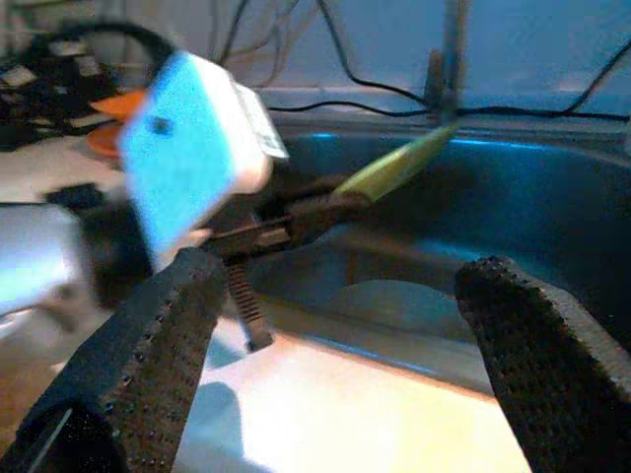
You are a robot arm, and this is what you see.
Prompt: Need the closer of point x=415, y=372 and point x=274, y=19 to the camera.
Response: In this photo, of point x=415, y=372 and point x=274, y=19, the one closer to the camera is point x=415, y=372.

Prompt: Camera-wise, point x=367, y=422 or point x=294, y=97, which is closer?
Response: Checking point x=367, y=422 against point x=294, y=97, the one with less depth is point x=367, y=422.

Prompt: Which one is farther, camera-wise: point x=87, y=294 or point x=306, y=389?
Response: Of point x=87, y=294 and point x=306, y=389, the more distant from the viewpoint is point x=306, y=389.

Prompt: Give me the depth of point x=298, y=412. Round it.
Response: Seen from the camera, point x=298, y=412 lies at a depth of 18 cm.

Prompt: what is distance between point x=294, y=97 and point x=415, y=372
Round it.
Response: The estimated distance from point x=415, y=372 to point x=294, y=97 is 55 cm.

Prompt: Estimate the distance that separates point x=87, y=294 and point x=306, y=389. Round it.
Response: The 3D distance between point x=87, y=294 and point x=306, y=389 comes to 11 cm.

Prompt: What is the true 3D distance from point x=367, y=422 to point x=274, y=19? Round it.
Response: The straight-line distance between point x=367, y=422 and point x=274, y=19 is 59 cm.

